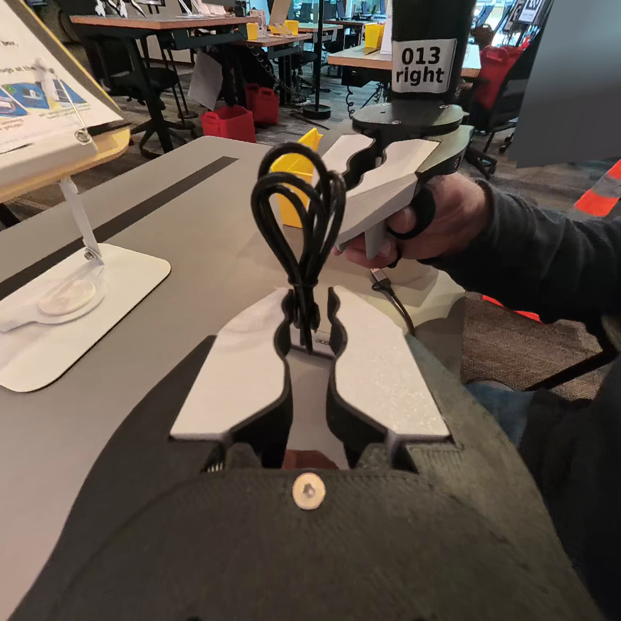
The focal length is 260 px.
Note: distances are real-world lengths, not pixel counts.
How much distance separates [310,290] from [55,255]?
50.8 centimetres

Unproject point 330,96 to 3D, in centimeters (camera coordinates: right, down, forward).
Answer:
(30.5, -328.3, 399.8)

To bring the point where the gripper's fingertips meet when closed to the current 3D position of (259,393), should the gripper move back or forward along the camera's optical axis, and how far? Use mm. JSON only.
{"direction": "back", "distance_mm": 70}

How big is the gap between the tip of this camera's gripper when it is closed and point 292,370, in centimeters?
17.2

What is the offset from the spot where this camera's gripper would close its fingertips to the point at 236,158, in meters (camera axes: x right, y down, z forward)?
(-0.191, -0.384, 0.534)

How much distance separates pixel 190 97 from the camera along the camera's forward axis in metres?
2.928

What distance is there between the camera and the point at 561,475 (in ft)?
0.685

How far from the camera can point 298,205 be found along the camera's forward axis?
0.102m

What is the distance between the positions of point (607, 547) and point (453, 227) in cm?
23.5

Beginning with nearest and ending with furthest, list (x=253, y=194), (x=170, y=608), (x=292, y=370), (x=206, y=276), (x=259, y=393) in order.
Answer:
(x=170, y=608), (x=259, y=393), (x=253, y=194), (x=292, y=370), (x=206, y=276)

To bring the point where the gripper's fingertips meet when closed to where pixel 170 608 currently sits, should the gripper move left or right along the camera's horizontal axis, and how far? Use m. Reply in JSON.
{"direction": "left", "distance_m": 0.020}

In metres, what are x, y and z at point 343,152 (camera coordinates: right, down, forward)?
(0.020, -0.096, 0.157)

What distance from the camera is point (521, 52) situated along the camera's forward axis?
1.650 m

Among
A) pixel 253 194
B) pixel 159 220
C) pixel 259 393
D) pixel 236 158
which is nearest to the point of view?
pixel 259 393

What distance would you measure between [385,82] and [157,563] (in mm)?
1898

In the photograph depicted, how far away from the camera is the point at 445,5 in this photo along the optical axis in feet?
0.472

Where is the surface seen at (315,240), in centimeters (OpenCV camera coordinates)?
(0.2, -2.8, 10.5)

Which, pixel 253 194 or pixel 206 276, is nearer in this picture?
pixel 253 194

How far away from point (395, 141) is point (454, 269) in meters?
0.161

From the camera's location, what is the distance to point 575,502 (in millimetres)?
185

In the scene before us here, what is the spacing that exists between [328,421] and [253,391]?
0.024 metres

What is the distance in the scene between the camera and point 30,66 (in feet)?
0.851

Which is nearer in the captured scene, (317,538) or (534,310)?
(317,538)

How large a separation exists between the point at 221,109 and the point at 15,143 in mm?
2922

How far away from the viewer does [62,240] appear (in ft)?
1.447

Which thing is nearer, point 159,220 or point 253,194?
point 253,194

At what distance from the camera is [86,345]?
306 millimetres
